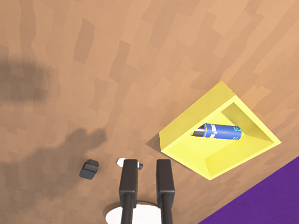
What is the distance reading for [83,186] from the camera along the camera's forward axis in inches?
13.32

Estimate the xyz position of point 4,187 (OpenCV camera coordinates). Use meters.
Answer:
(-0.320, 0.166, 0.340)

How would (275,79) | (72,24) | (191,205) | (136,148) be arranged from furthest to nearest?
(191,205), (136,148), (275,79), (72,24)

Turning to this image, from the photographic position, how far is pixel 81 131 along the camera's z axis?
9.69 inches

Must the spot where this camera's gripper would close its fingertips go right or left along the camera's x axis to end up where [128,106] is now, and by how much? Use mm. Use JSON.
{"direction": "left", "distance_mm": 28}

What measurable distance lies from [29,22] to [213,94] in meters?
0.219

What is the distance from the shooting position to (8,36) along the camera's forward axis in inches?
6.56

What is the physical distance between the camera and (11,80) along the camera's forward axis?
19.6 centimetres

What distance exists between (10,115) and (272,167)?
1.521ft

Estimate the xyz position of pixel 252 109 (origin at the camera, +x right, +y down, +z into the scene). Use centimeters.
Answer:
(14.9, -0.4, 22.4)

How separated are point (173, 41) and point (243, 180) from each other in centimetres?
32.7

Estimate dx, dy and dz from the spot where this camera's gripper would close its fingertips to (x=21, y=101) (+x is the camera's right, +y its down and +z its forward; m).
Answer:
(-0.175, -0.055, 0.101)

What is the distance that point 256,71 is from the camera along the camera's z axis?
0.191 metres

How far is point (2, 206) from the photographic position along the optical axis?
391 millimetres

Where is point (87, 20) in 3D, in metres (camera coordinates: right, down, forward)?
(-0.064, -0.094, 0.158)

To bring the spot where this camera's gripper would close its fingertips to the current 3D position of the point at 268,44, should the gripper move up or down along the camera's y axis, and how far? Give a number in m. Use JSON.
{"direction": "up", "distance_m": 0.116}

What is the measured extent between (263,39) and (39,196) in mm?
514

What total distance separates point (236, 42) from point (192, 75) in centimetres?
5.8

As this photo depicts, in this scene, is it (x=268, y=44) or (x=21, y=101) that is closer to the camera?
(x=268, y=44)

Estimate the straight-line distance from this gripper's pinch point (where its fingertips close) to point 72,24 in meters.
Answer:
0.161

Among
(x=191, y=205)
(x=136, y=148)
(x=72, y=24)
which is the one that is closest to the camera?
(x=72, y=24)

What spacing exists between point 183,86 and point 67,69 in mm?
145

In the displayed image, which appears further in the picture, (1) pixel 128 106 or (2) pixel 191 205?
(2) pixel 191 205

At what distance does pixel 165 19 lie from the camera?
0.159 meters

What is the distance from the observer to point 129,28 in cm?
16.3

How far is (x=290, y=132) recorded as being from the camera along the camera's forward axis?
0.250m
